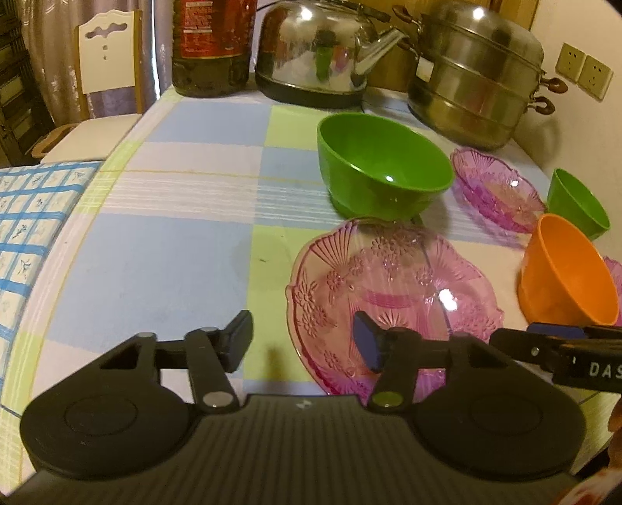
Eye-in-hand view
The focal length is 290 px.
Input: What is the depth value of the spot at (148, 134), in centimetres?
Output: Looks like 36.5 cm.
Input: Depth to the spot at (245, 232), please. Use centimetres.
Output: About 26.9 cm from the camera.
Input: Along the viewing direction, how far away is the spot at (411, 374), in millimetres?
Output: The spot at (411, 374) sits about 70 mm away.
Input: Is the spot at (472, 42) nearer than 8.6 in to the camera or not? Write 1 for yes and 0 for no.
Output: 0
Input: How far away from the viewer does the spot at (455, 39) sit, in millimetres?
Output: The depth is 351 mm.
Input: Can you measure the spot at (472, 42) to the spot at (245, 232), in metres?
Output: Close to 0.479 m.
